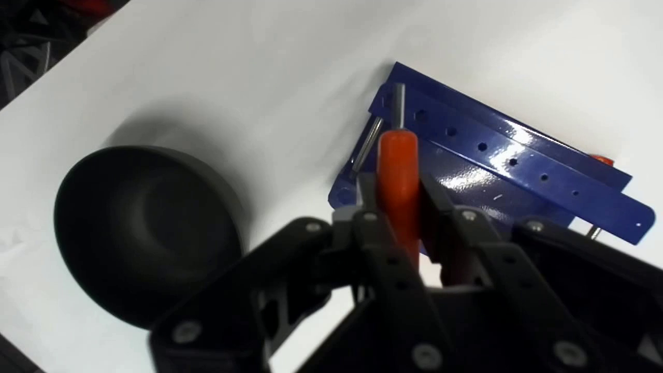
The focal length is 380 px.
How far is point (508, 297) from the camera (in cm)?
8.3
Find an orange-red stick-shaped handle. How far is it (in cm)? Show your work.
Pixel: (398, 160)
Edge pixels: (376, 176), (418, 175)
Size in the image = sqrt((418 - 376)^2 + (176 - 175)^2) = 42 px
True size ≈ 1.7 cm
Distance = focal length * true size / size in the image = 380 * 1.7 / 42 = 15.4 cm
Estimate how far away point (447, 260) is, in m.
0.124
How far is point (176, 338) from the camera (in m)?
0.075
